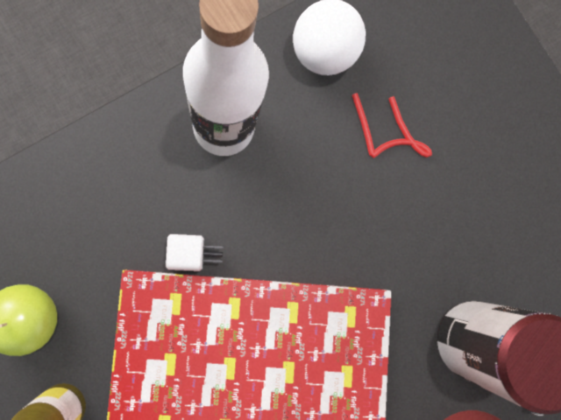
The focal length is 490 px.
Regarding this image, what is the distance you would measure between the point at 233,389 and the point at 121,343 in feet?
0.359

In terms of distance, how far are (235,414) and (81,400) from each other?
0.139 metres

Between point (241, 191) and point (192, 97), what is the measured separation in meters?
0.152

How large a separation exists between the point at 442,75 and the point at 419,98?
0.034m

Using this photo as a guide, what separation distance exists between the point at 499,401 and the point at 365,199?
0.231m

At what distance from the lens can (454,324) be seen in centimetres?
45.5

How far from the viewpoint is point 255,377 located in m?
0.442

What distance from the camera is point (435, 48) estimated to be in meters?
0.512

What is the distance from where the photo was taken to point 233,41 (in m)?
0.257

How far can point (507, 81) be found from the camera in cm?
51.8

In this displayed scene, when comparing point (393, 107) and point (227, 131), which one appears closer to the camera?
point (227, 131)

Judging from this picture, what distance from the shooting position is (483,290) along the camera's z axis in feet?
1.617

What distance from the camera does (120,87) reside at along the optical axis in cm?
135.6

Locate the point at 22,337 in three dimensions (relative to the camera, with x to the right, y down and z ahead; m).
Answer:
(-0.211, 0.104, 0.385)

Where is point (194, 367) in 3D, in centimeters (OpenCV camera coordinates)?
(-7.8, 14.2, 43.6)

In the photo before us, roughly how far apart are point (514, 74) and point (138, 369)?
0.470 metres

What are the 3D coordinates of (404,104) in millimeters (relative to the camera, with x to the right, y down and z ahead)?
(124, -106, 502)

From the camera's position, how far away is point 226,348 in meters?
0.441

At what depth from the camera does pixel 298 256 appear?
0.473 metres
